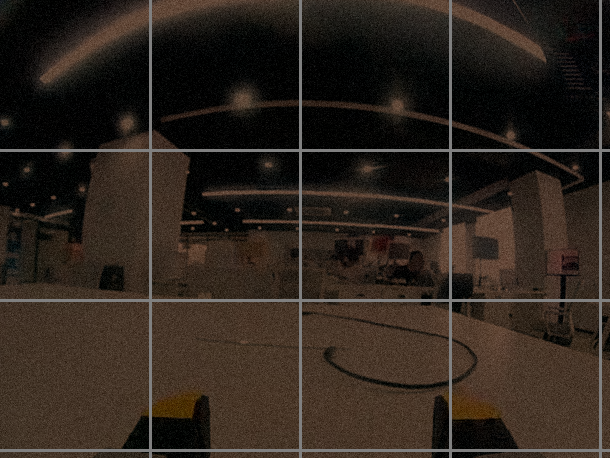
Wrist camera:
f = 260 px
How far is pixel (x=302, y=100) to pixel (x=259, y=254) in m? roughly 1.88 metres
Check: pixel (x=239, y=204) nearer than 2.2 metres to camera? no
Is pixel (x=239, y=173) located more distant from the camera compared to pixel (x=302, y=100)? yes
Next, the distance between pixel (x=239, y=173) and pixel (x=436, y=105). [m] roughly 3.75 metres
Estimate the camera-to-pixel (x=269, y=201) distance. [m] roughly 5.42 metres
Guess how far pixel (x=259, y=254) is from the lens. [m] roughly 3.20 metres
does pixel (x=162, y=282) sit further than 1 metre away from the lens yes
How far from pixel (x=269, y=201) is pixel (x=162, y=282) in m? roughly 3.32 metres
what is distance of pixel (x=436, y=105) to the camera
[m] roughly 2.59 metres
